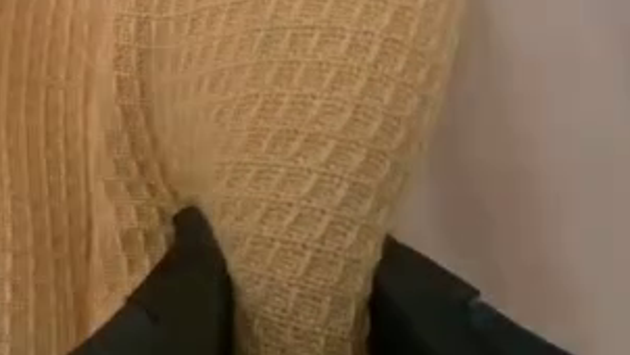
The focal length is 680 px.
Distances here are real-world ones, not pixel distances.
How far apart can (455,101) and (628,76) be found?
0.039 meters

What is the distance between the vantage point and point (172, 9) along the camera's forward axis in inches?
3.73

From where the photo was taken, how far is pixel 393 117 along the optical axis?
87 millimetres

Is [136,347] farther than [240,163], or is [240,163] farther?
[240,163]

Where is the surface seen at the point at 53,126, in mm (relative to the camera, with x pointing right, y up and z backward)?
(-48, 9, -119)

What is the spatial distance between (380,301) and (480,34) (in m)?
0.080

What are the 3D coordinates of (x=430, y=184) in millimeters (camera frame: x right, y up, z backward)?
(21, -1, -133)

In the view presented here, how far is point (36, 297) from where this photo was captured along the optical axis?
0.363 feet

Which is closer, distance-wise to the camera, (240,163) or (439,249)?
(240,163)

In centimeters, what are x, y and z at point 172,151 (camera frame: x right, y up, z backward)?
(-2.1, 0.4, -9.9)

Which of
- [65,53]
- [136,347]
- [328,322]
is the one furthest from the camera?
[65,53]

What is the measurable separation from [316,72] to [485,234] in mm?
62

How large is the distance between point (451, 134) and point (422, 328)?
71 mm

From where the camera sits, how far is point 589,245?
139 mm

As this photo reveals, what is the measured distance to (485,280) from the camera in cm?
13.2

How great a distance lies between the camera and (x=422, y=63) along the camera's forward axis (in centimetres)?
8.8

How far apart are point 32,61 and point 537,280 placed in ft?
0.340

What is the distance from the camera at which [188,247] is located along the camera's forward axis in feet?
0.297

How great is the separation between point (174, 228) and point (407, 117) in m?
0.039

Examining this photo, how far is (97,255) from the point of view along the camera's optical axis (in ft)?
0.373

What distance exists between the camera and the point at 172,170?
0.099 metres

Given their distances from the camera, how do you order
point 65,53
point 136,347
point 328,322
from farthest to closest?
point 65,53
point 328,322
point 136,347
